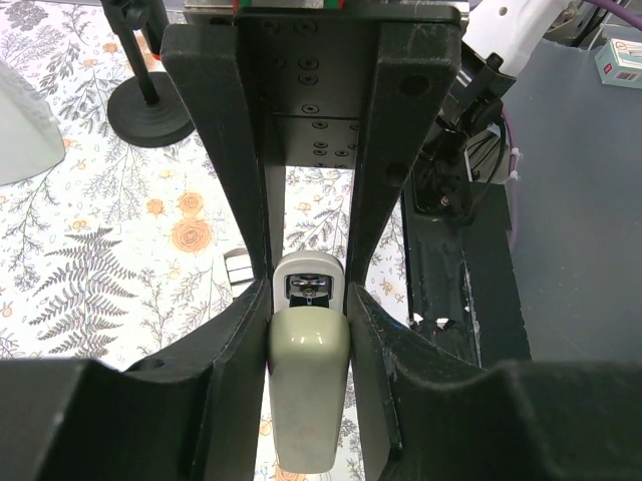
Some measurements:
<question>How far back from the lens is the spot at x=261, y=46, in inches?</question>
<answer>about 4.4 in</answer>
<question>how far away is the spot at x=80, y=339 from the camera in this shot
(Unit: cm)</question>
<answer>about 37.2 cm</answer>
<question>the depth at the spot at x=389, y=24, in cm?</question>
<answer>about 10.1 cm</answer>
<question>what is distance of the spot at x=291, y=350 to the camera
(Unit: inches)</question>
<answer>about 4.8 in</answer>
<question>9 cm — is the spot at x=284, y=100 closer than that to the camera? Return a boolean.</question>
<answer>false</answer>
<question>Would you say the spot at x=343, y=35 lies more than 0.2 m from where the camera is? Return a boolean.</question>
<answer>false</answer>
